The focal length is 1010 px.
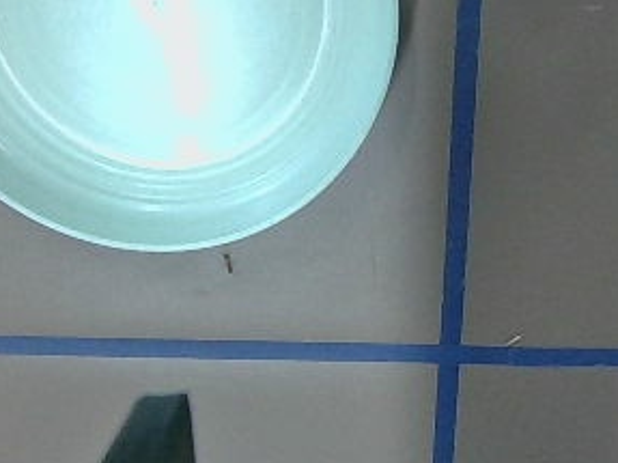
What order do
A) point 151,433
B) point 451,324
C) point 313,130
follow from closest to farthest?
point 151,433 → point 313,130 → point 451,324

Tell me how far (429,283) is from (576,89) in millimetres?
109

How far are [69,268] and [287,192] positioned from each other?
11.3cm

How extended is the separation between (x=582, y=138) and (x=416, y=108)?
73 mm

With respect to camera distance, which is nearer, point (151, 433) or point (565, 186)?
point (151, 433)

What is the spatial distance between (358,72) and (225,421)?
189 millimetres

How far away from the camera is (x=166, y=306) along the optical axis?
0.471m

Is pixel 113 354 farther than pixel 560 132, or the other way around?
pixel 113 354

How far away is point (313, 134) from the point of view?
1.356ft

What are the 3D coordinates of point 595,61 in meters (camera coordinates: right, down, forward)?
(0.119, -0.071, 0.407)

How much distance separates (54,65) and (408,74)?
0.144 meters

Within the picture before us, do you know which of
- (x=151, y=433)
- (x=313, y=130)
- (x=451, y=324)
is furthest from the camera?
(x=451, y=324)

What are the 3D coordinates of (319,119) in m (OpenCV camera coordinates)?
(0.004, -0.046, 0.411)

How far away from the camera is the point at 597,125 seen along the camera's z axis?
418mm

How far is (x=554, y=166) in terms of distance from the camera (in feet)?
1.401

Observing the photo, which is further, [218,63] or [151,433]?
[218,63]

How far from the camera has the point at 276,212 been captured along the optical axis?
0.419m

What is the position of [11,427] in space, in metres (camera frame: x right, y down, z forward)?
(-0.140, 0.092, 0.504)

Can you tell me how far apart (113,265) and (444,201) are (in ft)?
0.495

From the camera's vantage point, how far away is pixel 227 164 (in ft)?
1.402

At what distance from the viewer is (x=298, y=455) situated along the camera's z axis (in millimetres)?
498

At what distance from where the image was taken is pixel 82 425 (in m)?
0.500

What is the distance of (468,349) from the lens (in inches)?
18.40
